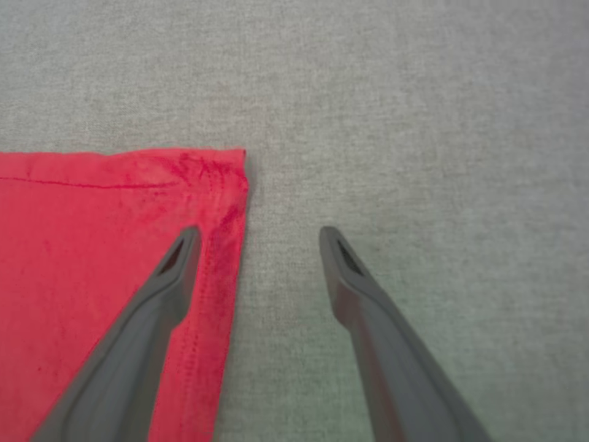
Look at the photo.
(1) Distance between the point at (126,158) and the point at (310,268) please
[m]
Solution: Somewhere around 0.101 m.
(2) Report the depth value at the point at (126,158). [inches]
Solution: The camera is 5.3 in from the point at (126,158).
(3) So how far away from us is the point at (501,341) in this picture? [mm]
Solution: About 116 mm.
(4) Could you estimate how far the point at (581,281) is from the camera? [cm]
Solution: Roughly 12.0 cm from the viewpoint.
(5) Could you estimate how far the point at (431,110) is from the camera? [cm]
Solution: Roughly 13.9 cm.
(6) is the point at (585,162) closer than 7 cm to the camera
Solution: no
